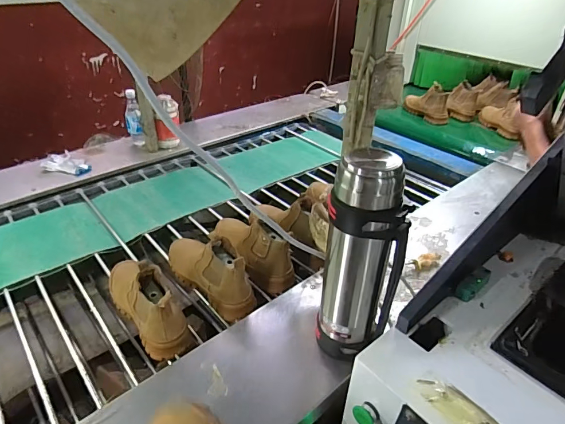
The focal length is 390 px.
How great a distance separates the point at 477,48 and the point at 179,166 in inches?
64.51

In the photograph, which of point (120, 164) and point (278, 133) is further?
point (278, 133)

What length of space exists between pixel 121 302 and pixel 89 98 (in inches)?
85.13

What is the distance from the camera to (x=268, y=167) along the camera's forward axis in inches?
59.03

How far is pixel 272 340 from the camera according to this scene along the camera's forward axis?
0.80 m

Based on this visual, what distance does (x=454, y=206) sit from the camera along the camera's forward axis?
1.24 meters

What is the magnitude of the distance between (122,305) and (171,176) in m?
0.66

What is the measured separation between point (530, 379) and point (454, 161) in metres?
1.07

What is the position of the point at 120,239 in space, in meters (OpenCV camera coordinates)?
(-0.450, 0.077, 1.087)

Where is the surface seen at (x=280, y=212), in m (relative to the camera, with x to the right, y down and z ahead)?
(-0.006, 0.002, 1.088)

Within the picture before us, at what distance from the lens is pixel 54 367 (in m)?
1.10

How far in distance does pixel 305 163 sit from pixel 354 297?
89.7 centimetres

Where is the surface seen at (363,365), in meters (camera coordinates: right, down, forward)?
(0.121, 0.230, 0.586)

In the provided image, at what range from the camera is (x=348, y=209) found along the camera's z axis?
60.7 centimetres

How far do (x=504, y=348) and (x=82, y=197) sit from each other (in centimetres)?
122.4

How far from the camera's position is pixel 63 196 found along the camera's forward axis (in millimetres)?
1264

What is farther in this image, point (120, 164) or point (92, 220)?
point (120, 164)

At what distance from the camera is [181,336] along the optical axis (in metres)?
0.79

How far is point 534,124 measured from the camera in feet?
3.95

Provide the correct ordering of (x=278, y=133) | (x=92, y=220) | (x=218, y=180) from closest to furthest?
(x=92, y=220) → (x=218, y=180) → (x=278, y=133)

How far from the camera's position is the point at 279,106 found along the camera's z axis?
1.90 m

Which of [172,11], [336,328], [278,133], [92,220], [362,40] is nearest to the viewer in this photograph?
[172,11]

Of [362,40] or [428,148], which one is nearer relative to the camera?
[362,40]
